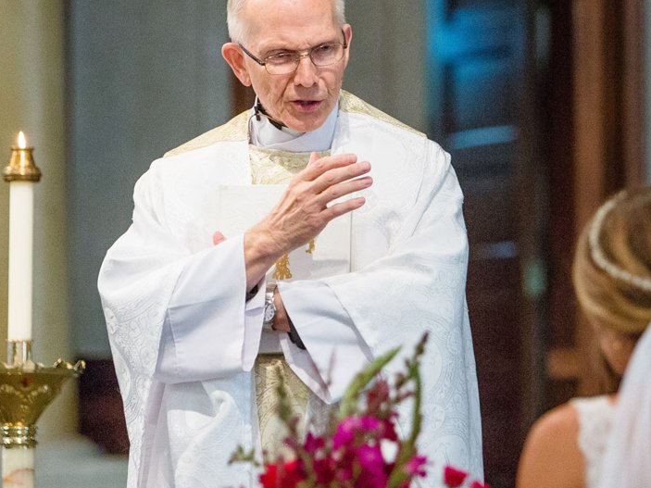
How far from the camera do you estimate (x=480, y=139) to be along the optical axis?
57.2ft

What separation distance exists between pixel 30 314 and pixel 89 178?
9.49 m

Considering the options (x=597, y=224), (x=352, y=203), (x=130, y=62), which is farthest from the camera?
(x=130, y=62)

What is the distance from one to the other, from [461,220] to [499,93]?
35.5ft

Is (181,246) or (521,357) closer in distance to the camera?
(181,246)

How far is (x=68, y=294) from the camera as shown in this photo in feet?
39.3

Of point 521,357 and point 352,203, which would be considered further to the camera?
point 521,357

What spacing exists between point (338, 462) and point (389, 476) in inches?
2.9

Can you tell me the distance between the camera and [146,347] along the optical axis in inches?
236

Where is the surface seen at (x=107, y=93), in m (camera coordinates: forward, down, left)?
(14.91, -0.63, 0.91)

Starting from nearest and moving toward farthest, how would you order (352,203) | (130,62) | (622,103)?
(352,203), (622,103), (130,62)

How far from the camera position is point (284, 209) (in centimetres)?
572

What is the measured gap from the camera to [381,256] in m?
6.41

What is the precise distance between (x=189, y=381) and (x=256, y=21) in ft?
2.09

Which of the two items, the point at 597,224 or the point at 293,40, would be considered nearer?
the point at 597,224

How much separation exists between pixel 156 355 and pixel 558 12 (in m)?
11.1

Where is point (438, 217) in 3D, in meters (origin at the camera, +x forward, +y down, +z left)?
(6.34, -0.05, -0.20)

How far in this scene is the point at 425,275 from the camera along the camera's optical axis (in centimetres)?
605

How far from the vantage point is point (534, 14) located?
1695 cm

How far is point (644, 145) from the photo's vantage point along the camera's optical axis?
1133 centimetres

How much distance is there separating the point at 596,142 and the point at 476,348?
5.86 meters

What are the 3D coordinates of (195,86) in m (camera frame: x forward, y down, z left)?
(15.15, -0.67, 0.55)

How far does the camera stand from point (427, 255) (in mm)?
6112
